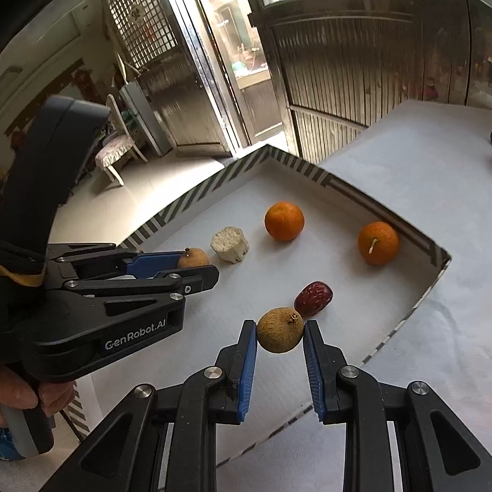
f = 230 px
Measure how far the red date at (314, 298) and the orange at (285, 221) are from each other. Answer in inches. Answer in JSON.
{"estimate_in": 2.7}
Looking at the orange at (285, 221), how wide is it in inches? Answer in JSON.
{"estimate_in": 1.3}
teleop here, will the small tan fruit at (281, 325) fit between the pads at 2 in open? Answer in JSON.
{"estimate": true}
Which object, the red date or the small tan fruit at (281, 325), has more distance to the camera? Answer in JSON.
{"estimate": "red date"}
Report the depth value at the orange at (285, 221). Answer in inches. Answer in JSON.
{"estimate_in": 7.3}
